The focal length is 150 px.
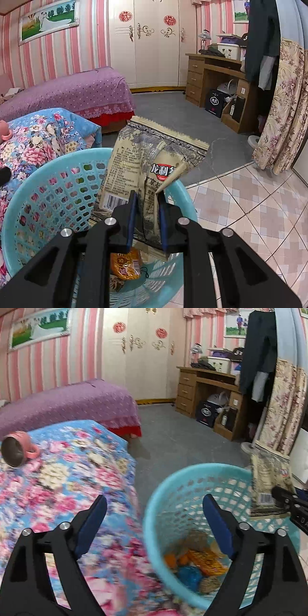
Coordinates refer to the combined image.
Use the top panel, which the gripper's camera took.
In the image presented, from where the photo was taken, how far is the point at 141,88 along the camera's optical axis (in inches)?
91.83

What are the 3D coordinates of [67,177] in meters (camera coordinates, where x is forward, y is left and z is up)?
(0.221, 0.151, -0.041)

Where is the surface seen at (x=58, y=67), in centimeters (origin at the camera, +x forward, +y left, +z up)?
(201.8, 182.8, 169.7)

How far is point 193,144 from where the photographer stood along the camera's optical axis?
12.9 cm

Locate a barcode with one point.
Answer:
[115, 202]

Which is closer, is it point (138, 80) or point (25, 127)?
point (25, 127)

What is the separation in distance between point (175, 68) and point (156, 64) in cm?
36.6

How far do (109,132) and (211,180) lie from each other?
877 mm

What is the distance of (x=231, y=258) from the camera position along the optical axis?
45mm

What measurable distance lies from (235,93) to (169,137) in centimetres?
172.5

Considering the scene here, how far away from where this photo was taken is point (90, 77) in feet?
3.610

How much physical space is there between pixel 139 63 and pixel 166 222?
2.513 m

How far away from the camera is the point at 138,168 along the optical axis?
13.5cm

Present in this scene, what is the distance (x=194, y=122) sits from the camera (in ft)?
4.844

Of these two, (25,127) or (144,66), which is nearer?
(25,127)

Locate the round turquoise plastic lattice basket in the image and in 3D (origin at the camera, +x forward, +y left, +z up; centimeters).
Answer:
[50, 186], at (19.8, 17.5, -5.6)

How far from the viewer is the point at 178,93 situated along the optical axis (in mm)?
2440

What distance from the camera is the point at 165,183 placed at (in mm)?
107
